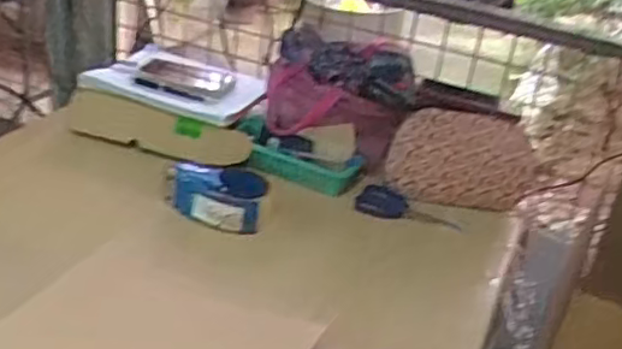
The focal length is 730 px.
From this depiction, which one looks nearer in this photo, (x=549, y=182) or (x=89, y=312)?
(x=89, y=312)

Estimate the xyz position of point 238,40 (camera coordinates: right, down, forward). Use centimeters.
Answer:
(-15.5, -28.8, 158.1)

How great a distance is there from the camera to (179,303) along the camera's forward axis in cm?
85.8

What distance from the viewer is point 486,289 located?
3.563 ft

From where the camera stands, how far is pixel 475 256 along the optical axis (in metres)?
1.200

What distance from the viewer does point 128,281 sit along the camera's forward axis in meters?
0.894

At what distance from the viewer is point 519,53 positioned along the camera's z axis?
132.7 cm

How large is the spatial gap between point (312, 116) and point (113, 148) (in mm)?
359

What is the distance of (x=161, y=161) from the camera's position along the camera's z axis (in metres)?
1.291

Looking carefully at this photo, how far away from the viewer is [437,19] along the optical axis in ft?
4.525

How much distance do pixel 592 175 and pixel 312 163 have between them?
48.0 centimetres

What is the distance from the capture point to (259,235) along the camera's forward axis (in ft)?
3.670

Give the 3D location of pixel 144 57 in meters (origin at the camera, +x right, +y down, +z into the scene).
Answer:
(-0.350, -0.247, 1.542)

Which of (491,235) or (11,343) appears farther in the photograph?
(491,235)

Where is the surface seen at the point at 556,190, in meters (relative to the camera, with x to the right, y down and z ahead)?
(0.422, 0.028, 1.275)

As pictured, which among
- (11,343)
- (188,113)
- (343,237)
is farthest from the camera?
(188,113)

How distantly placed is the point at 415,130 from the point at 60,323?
701 millimetres

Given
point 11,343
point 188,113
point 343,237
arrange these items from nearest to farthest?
point 11,343 < point 343,237 < point 188,113

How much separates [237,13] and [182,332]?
954mm

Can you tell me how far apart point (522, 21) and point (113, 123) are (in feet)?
2.463

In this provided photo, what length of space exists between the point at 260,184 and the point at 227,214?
0.073 m

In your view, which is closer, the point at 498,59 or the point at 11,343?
the point at 11,343

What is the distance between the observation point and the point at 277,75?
1365 millimetres
